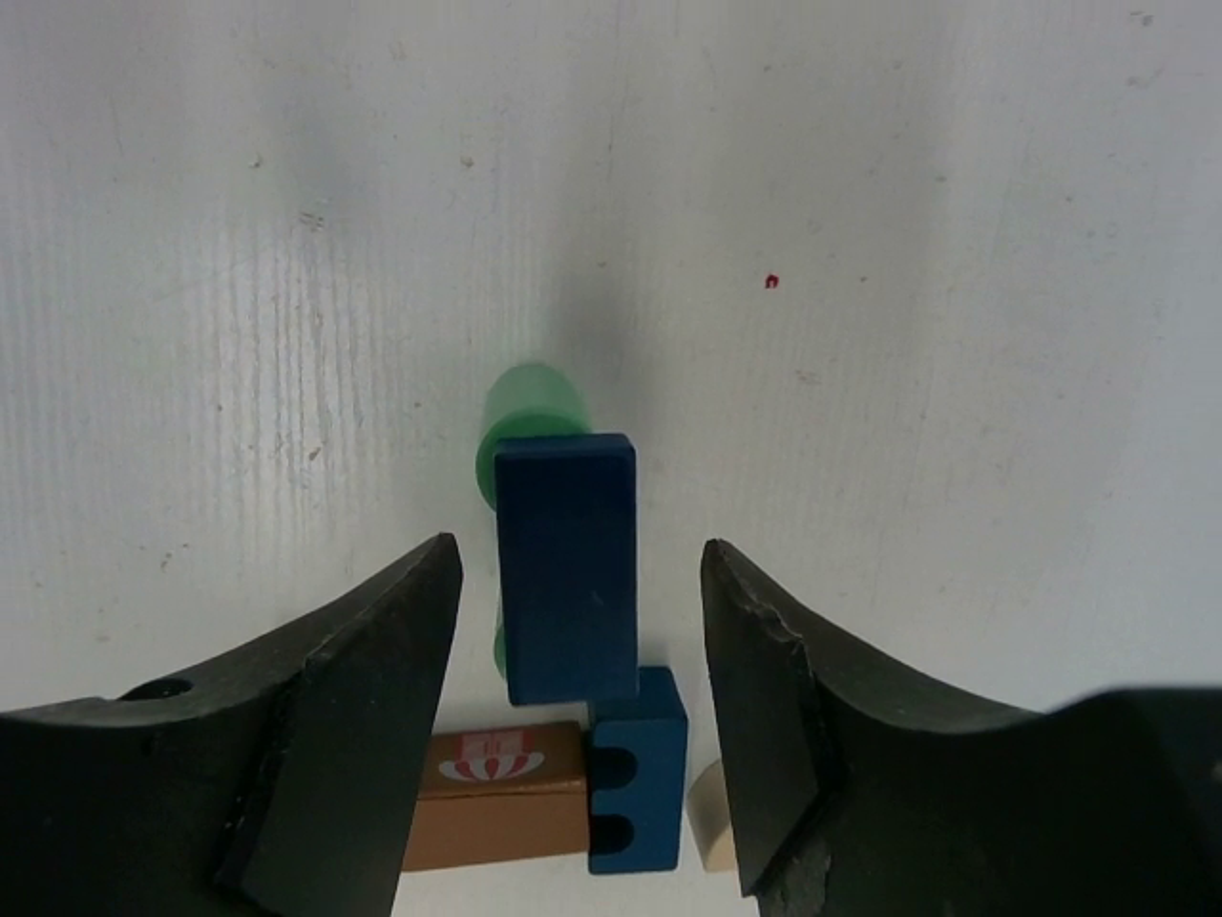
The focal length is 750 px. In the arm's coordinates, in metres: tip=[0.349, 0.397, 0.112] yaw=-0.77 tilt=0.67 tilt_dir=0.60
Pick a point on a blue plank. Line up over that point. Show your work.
Blue plank: at (566, 566)
Spot straight below the gripper: (574, 537)
Error right in the image ≈ -0.002 m
Error up in the image ≈ -0.007 m
Image right, in the arm's axes = (cos(yaw), sin(yaw)) = (cos(-0.77), sin(-0.77)) = (0.718, -0.696)
Image up, in the arm's axes = (-sin(yaw), cos(yaw)) = (0.696, 0.718)
Move = error right * image right + error up * image up = -0.002 * (0.718, -0.696) + (-0.007) * (0.696, 0.718) = (-0.006, -0.004) m
New position = tip + move = (0.349, 0.397) + (-0.006, -0.004) = (0.343, 0.393) m
Distance to move = sqrt((-0.006)^2 + (-0.004)^2) = 0.007 m
Lined up to begin with (within 0.02 m)? 0.007 < 0.02, so yes
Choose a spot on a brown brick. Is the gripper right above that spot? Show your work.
Brown brick: at (497, 793)
Spot straight below the gripper: (574, 537)
Error right in the image ≈ -0.019 m
Error up in the image ≈ -0.100 m
Image right, in the arm's axes = (cos(yaw), sin(yaw)) = (cos(-0.77), sin(-0.77)) = (0.718, -0.696)
Image up, in the arm's axes = (-sin(yaw), cos(yaw)) = (0.696, 0.718)
Move = error right * image right + error up * image up = -0.019 * (0.718, -0.696) + (-0.100) * (0.696, 0.718) = (-0.083, -0.059) m
New position = tip + move = (0.349, 0.397) + (-0.083, -0.059) = (0.266, 0.338) m
Distance to move = sqrt((-0.083)^2 + (-0.059)^2) = 0.102 m
Lined up (within 0.02 m)? 0.102 >= 0.02, so no
